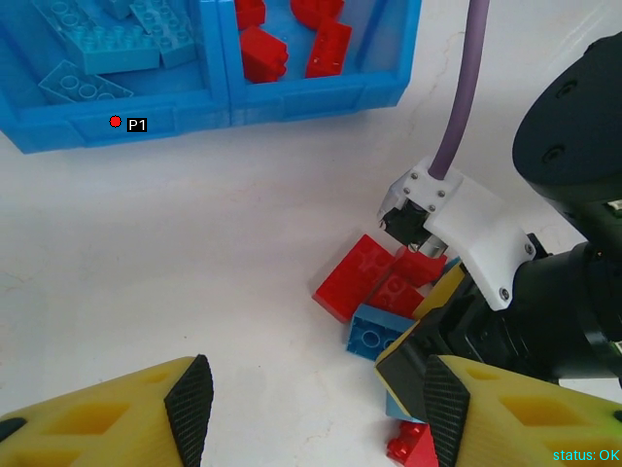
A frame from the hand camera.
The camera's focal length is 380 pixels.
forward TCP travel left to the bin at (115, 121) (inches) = 8.3
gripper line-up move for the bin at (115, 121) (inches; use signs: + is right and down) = (-5.7, -1.0)
